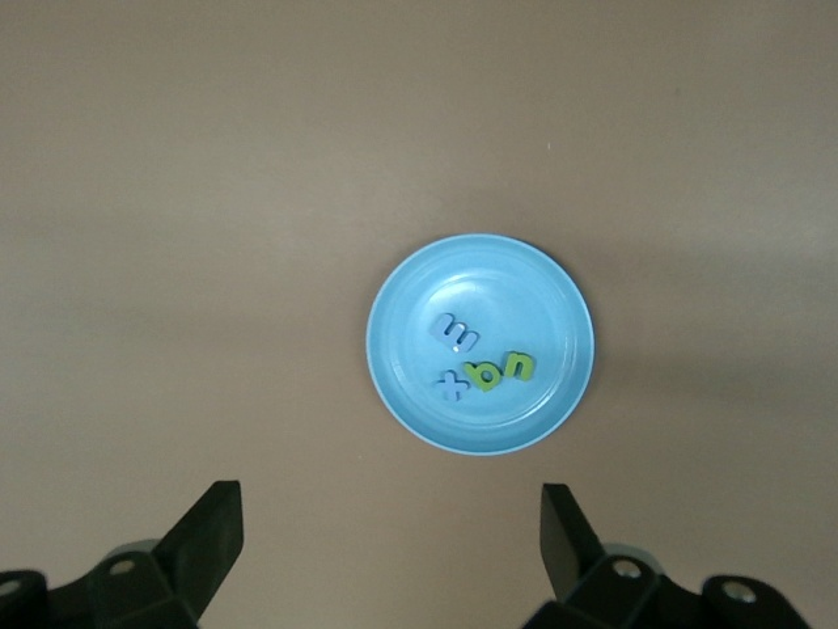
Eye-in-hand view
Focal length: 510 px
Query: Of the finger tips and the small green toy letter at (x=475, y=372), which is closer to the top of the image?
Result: the small green toy letter at (x=475, y=372)
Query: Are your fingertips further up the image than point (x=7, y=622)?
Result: yes
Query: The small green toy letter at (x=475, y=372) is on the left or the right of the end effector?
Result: right
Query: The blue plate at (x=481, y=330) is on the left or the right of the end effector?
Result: right
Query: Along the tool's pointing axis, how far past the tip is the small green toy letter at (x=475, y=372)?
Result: roughly 0.300 metres
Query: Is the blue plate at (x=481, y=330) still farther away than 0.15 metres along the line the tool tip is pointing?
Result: yes
